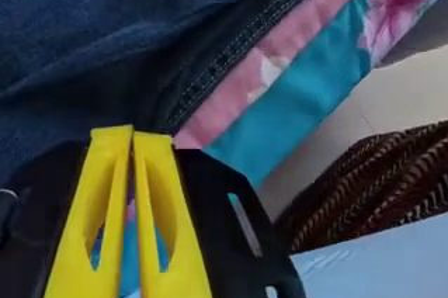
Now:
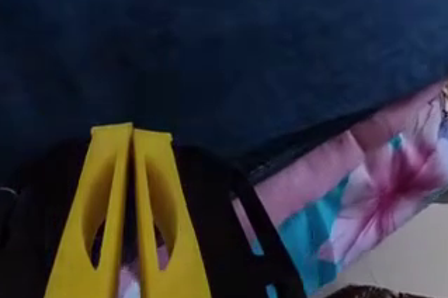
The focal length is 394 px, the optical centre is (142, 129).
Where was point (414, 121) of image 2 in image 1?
out of view
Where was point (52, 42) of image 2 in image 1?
out of view
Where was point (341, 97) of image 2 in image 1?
out of view
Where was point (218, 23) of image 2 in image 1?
out of view
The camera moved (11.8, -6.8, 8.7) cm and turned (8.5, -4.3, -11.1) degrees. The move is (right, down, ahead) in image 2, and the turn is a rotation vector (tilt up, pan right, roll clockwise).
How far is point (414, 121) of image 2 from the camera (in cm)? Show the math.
In image 1: out of view, so can't triangulate
Depth by eye ≈ 21.2 cm
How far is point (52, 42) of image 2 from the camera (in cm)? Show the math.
In image 1: out of view, so can't triangulate
Depth by eye ≈ 19.6 cm
